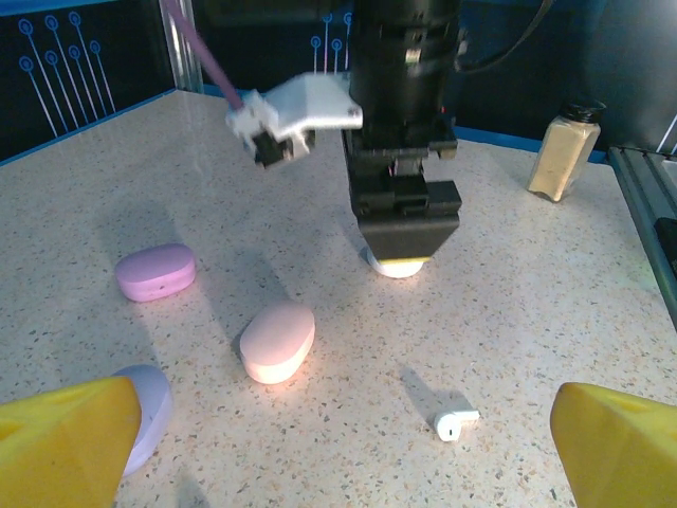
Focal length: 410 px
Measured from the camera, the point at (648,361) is 294 millimetres away.
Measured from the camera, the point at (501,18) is 563 millimetres away.
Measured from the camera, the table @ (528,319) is 322 millimetres away.
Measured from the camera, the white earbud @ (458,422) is 243 millimetres away.
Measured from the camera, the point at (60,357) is 276 millimetres away.
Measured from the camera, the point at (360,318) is 317 millimetres away.
